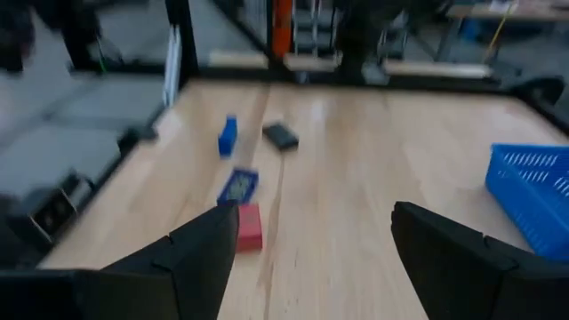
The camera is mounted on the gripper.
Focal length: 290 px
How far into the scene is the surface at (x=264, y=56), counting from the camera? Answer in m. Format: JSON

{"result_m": 0.616}

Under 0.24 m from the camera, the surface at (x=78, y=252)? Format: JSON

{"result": false}

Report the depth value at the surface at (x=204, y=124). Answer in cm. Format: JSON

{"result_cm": 50.8}

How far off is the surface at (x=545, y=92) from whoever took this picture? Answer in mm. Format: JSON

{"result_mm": 617}

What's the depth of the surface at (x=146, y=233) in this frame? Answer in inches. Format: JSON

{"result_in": 12.7}

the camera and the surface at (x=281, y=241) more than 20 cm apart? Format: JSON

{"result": true}

